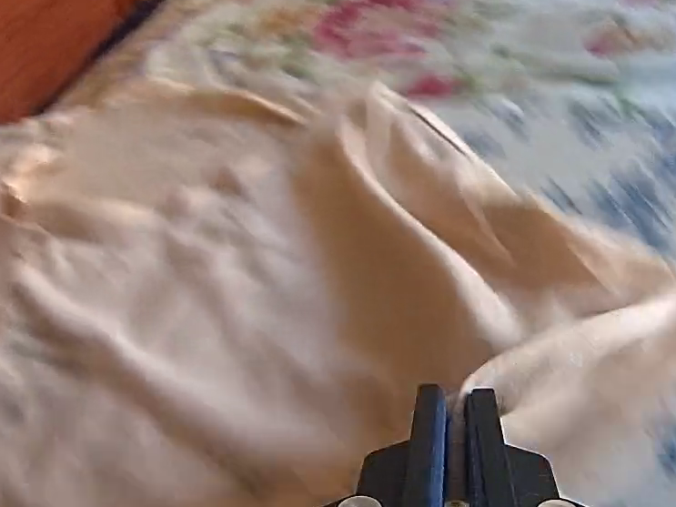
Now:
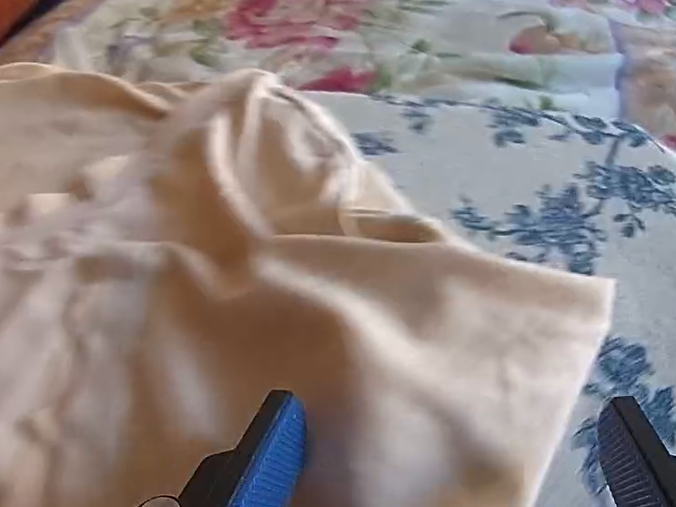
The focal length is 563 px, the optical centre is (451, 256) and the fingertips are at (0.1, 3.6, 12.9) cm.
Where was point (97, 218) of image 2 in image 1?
[252, 209]
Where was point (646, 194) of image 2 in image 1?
out of view
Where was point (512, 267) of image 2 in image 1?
[617, 255]
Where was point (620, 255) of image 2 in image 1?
out of view
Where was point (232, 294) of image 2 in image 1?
[377, 277]
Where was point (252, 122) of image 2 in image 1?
[377, 128]
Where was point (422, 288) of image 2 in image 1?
[540, 275]
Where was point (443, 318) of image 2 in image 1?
[558, 302]
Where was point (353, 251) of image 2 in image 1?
[480, 243]
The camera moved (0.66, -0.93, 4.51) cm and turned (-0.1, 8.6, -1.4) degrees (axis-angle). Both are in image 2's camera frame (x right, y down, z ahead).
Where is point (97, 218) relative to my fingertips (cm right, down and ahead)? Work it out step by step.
Same point in image 1: (252, 209)
Lens distortion: too large to triangulate
Depth ≈ 18.0 cm
Right of the camera ≈ -13.2 cm
Down from the camera ≈ -1.4 cm
Offset = (right, down, depth) − fingertips = (-13.2, -1.4, 18.0) − (0.1, 3.6, 12.9) = (-13.3, -5.0, 5.1) cm
Would the fingertips close on that exact spot? no
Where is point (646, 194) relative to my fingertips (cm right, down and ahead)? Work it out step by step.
Same point in image 1: out of view, so can't triangulate
Depth ≈ 20.1 cm
Right of the camera ≈ 7.3 cm
Down from the camera ≈ -2.3 cm
Offset = (right, down, depth) − fingertips = (7.3, -2.3, 20.1) − (0.1, 3.6, 12.9) = (7.2, -5.9, 7.2) cm
Would the fingertips close on that exact spot? no
